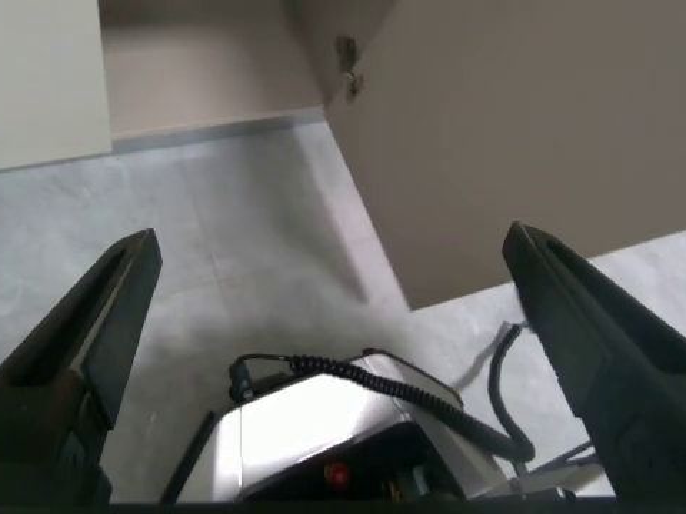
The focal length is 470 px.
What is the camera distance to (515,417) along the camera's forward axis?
1.00m

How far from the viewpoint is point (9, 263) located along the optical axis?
642 mm

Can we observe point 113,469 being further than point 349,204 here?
No

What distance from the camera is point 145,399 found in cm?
70.5

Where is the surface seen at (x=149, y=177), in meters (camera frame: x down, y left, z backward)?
(-0.131, 0.322, -0.747)

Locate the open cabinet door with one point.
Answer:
(530, 129)

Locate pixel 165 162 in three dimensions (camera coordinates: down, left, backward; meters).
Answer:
(-0.160, 0.301, -0.762)

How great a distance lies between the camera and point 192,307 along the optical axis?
759 millimetres

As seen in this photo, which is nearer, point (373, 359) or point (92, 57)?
point (92, 57)

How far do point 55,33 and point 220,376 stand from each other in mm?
543

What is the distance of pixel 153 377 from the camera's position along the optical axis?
2.349 ft

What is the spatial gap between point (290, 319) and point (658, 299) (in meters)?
0.99

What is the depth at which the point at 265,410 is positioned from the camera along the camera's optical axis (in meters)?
0.54

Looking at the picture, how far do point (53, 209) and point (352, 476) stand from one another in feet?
1.90

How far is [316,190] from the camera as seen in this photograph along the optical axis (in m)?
0.89

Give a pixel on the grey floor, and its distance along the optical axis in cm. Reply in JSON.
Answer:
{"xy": [182, 214], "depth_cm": 76.5}

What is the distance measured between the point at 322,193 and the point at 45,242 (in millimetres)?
483

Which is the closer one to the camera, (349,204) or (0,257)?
(0,257)

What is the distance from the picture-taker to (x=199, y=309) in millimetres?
764
